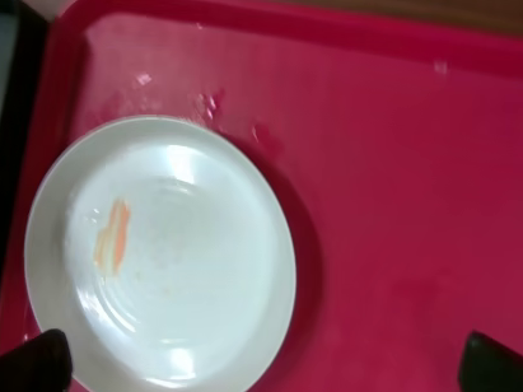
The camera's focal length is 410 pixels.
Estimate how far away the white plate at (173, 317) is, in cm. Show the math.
True size ≈ 18.6 cm
Edges: (77, 143), (245, 389)
Apparent size = √((245 - 77)² + (389 - 143)²) = 298 px
Distance from the camera = focal length · true size / apparent size = 410 · 18.6 / 298 = 25.6 cm
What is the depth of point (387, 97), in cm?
23.5
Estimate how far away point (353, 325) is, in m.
0.242
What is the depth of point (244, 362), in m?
0.251
